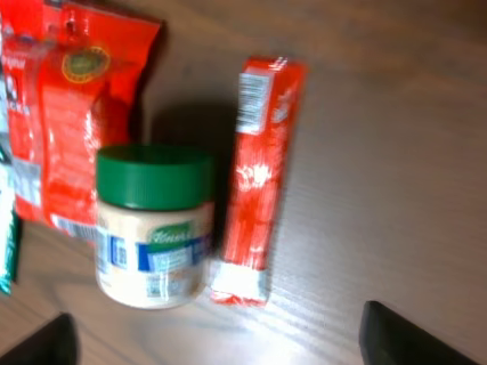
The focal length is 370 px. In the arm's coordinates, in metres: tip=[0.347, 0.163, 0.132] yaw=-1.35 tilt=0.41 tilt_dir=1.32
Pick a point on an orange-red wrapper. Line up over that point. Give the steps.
Orange-red wrapper: at (272, 78)
Going straight down, the gripper lands at: (298, 208)
Error right in the image: about -0.017 m
Error up in the image: about 0.075 m
Image right, in the arm's axes = (cos(yaw), sin(yaw)) = (cos(-1.35), sin(-1.35)) = (0.219, -0.976)
Image up, in the arm's axes = (-sin(yaw), cos(yaw)) = (0.976, 0.219)
Move = error right * image right + error up * image up = -0.017 * (0.219, -0.976) + 0.075 * (0.976, 0.219) = (0.069, 0.033) m
New position = tip + move = (0.347, 0.163) + (0.069, 0.033) = (0.416, 0.196) m
Distance to move = sqrt(0.069^2 + 0.033^2) = 0.076 m
Lined up before moving (within 0.02 m)? 0.076 >= 0.02, so no
